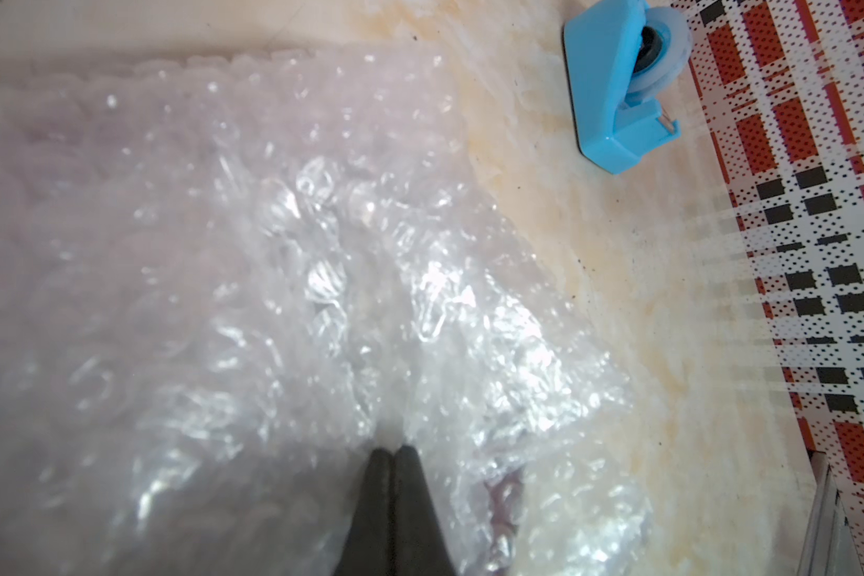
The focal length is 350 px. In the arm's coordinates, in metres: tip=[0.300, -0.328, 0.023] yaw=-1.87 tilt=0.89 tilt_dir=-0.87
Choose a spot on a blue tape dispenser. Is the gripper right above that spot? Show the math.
Blue tape dispenser: at (611, 87)
Spot straight below the gripper: (370, 458)
Offset right in the picture: about 0.154 m
Offset up in the picture: about 0.174 m
Picture right, in the arm's axes = (cos(yaw), sin(yaw)) = (cos(-1.87), sin(-1.87)) = (-0.295, -0.956)
Picture up, in the arm's axes = (-sin(yaw), cos(yaw)) = (0.956, -0.295)
Move = offset right * picture right + offset up * picture up = 0.154 * (-0.295, -0.956) + 0.174 * (0.956, -0.295) = (0.121, -0.199) m
New position = tip + move = (0.300, -0.328) + (0.121, -0.199) = (0.421, -0.527) m
Distance to move = sqrt(0.121^2 + (-0.199)^2) = 0.233 m
Lined up (within 0.02 m)? 0.233 >= 0.02, so no
